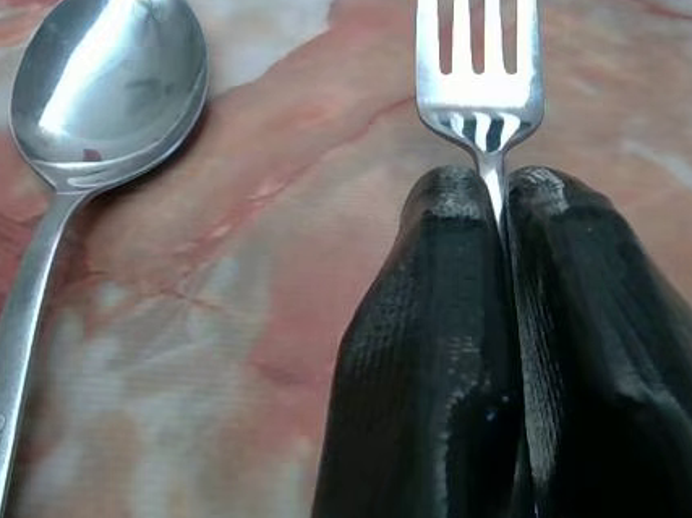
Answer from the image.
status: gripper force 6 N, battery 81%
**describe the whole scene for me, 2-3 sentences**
Two black gripper fingers come in from the bottom right, on either side of a silver fork's handle. A shiny silver spoon lies on the left, its handle running off the left side of the view. Both are seen against a surface with a pink, red, tan and whitish marbled pattern.

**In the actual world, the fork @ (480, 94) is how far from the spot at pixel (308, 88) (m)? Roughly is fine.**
Around 0.05 m.

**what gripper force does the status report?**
6 N

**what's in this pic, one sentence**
A metal fork with its handle between two black gripper fingers, and a metal spoon to the left on a marble-patterned surface.

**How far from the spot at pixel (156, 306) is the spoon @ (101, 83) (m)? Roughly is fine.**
approx 0.06 m

